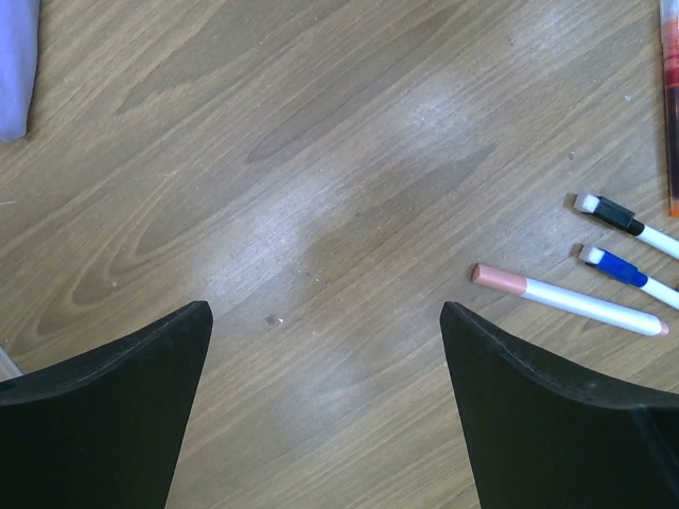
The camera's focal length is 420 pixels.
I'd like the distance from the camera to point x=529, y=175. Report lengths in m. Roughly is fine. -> In this image, the depth of point x=529, y=175 is roughly 0.25 m.
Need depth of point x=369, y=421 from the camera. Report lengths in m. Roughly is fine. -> The distance from the camera to point x=369, y=421 comes out to 0.28 m.
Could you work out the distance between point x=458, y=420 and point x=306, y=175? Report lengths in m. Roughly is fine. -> Between point x=458, y=420 and point x=306, y=175, the distance is 0.19 m.
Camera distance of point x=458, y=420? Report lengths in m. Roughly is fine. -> The depth of point x=458, y=420 is 0.28 m.
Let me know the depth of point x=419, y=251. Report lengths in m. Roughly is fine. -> Measured from the camera, point x=419, y=251 is 0.26 m away.
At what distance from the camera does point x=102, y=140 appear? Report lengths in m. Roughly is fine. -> From the viewpoint of this photo, point x=102, y=140 is 0.26 m away.
